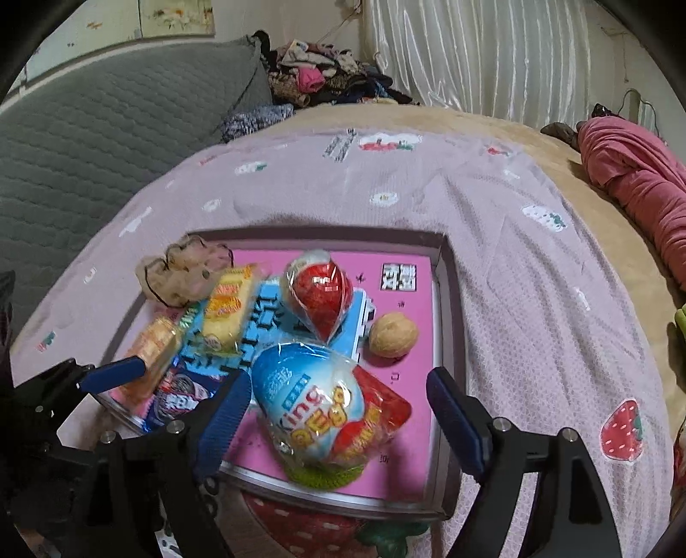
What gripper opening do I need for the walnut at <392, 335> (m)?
That'd be about 0.032m.
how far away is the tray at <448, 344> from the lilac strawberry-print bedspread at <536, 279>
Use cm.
I get 13.6cm.
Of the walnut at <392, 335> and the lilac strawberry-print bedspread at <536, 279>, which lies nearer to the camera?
The walnut is closer.
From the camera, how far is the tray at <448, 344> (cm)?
About 17.8cm.
